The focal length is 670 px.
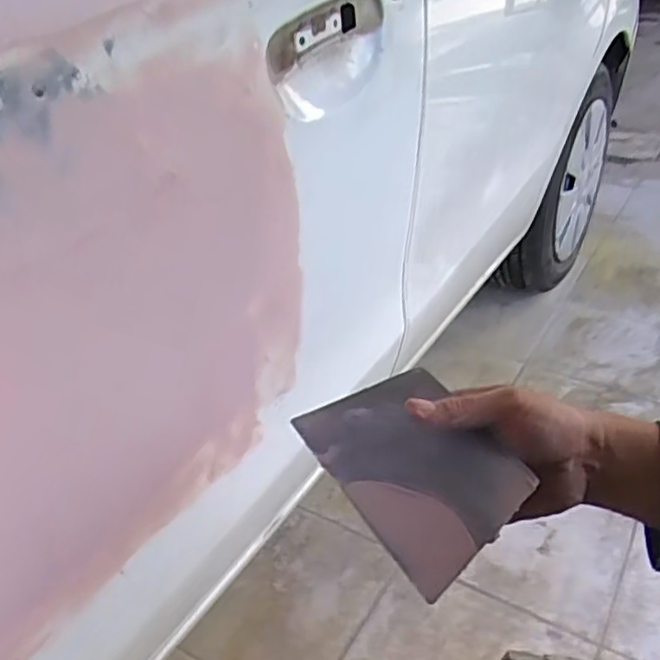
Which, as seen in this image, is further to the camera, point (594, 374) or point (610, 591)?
point (594, 374)

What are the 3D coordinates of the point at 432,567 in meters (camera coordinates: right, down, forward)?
(0.057, 0.132, 0.375)

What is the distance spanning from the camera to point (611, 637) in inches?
37.68

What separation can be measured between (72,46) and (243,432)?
0.346m

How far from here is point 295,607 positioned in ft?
3.305

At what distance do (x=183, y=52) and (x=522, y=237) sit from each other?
1083 millimetres

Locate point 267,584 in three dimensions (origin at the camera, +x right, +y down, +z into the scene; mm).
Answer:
(-96, 392, 1040)

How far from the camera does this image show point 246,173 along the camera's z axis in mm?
479

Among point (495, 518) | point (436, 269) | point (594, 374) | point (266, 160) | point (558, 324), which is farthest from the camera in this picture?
point (558, 324)

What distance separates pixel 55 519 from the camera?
0.432 metres

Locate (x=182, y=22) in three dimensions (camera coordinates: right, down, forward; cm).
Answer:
(-8.9, -18.6, 40.8)

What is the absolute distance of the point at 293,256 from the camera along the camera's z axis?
1.858ft

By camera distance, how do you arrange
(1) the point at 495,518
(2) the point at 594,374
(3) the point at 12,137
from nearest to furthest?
(3) the point at 12,137, (1) the point at 495,518, (2) the point at 594,374

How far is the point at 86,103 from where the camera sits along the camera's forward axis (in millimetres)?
366

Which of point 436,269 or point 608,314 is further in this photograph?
point 608,314

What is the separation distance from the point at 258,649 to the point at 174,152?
0.777 metres

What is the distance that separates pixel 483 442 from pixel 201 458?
0.807ft

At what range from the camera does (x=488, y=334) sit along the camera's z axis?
159.8cm

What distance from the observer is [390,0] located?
0.620m

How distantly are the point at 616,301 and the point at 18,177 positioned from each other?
5.211ft

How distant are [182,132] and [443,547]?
11.65 inches

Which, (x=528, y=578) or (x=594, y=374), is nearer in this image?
(x=528, y=578)

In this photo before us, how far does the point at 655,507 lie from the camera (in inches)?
17.02
